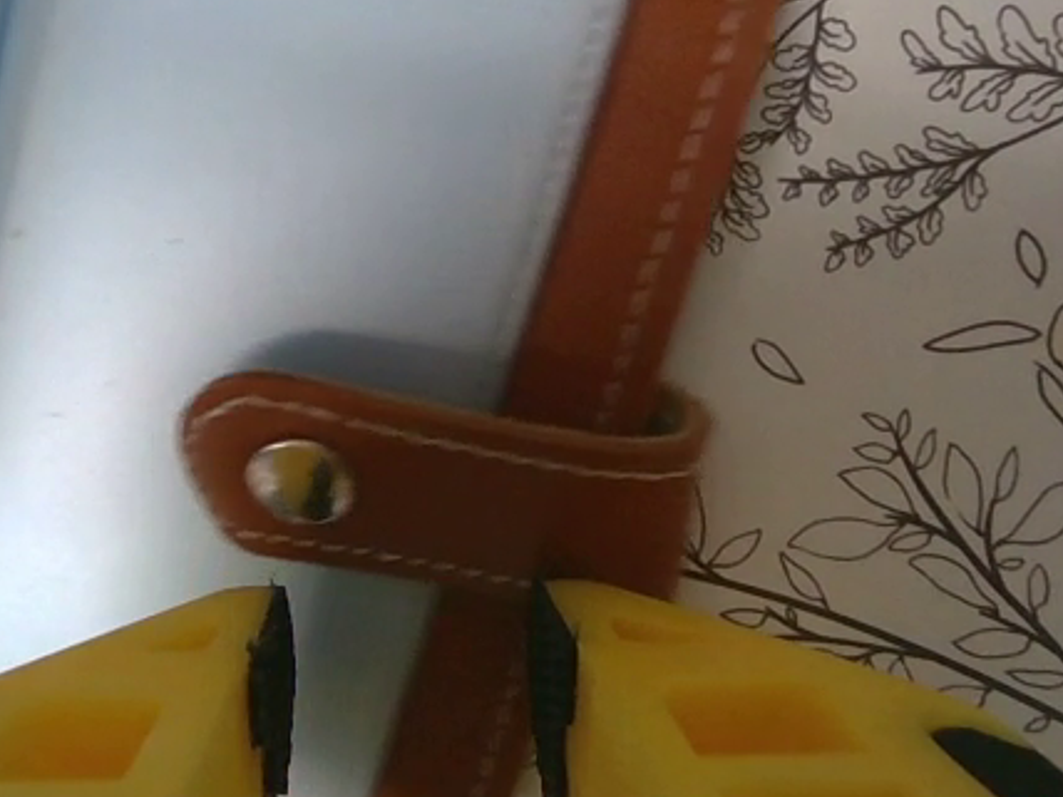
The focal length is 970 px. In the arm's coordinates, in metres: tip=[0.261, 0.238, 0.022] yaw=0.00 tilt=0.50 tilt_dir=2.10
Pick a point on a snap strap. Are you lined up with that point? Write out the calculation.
Snap strap: pixel (443, 470)
Where the gripper would land: (412, 626)
Error right in the image ≈ 0.005 m
Error up in the image ≈ 0.017 m
Image right, in the arm's axes = (cos(yaw), sin(yaw)) = (cos(0.00), sin(0.00)) = (1.000, 0.000)
Image up, in the arm's axes = (-sin(yaw), cos(yaw)) = (0.000, 1.000)
Move = error right * image right + error up * image up = 0.005 * (1.000, 0.000) + 0.017 * (0.000, 1.000) = (0.005, 0.017) m
New position = tip + move = (0.261, 0.238) + (0.005, 0.017) = (0.266, 0.255) m
Length of the move = sqrt(0.005^2 + 0.017^2) = 0.018 m
Lined up (within 0.02 m)? 0.018 < 0.02, so yes
